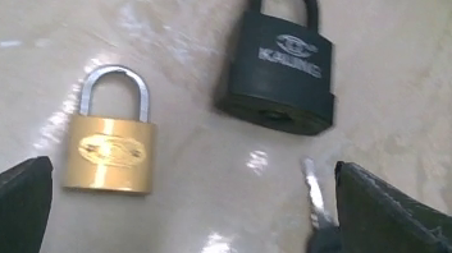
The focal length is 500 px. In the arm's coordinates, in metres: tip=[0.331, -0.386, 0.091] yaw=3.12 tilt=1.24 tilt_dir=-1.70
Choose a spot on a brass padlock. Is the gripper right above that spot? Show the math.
Brass padlock: at (110, 150)
Where the gripper would land: (143, 213)
Offset right in the image: about -0.018 m
Offset up in the image: about 0.024 m
Image right, in the arm's axes = (cos(yaw), sin(yaw)) = (cos(3.12), sin(3.12)) = (-1.000, 0.022)
Image up, in the arm's axes = (-sin(yaw), cos(yaw)) = (-0.022, -1.000)
Move = offset right * image right + offset up * image up = -0.018 * (-1.000, 0.022) + 0.024 * (-0.022, -1.000) = (0.017, -0.024) m
Goal = tip + move = (0.331, -0.386) + (0.017, -0.024) = (0.348, -0.410) m
Length of the move = sqrt(0.017^2 + (-0.024)^2) = 0.029 m
Lined up (within 0.02 m)? 0.029 >= 0.02, so no
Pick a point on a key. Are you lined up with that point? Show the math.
Key: at (323, 248)
Where the gripper would land: (143, 213)
Offset right in the image: about 0.085 m
Offset up in the image: about -0.012 m
Image right, in the arm's axes = (cos(yaw), sin(yaw)) = (cos(3.12), sin(3.12)) = (-1.000, 0.022)
Image up, in the arm's axes = (-sin(yaw), cos(yaw)) = (-0.022, -1.000)
Move = offset right * image right + offset up * image up = 0.085 * (-1.000, 0.022) + (-0.012) * (-0.022, -1.000) = (-0.085, 0.014) m
Goal = tip + move = (0.331, -0.386) + (-0.085, 0.014) = (0.246, -0.372) m
Length of the move = sqrt((-0.085)^2 + 0.014^2) = 0.086 m
Lined up (within 0.02 m)? 0.086 >= 0.02, so no
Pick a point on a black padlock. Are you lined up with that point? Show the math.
Black padlock: at (275, 83)
Where the gripper would land: (143, 213)
Offset right in the image: about 0.053 m
Offset up in the image: about 0.058 m
Image right, in the arm's axes = (cos(yaw), sin(yaw)) = (cos(3.12), sin(3.12)) = (-1.000, 0.022)
Image up, in the arm's axes = (-sin(yaw), cos(yaw)) = (-0.022, -1.000)
Move = offset right * image right + offset up * image up = 0.053 * (-1.000, 0.022) + 0.058 * (-0.022, -1.000) = (-0.054, -0.057) m
Goal = tip + move = (0.331, -0.386) + (-0.054, -0.057) = (0.277, -0.443) m
Length of the move = sqrt((-0.054)^2 + (-0.057)^2) = 0.079 m
Lined up (within 0.02 m)? 0.079 >= 0.02, so no
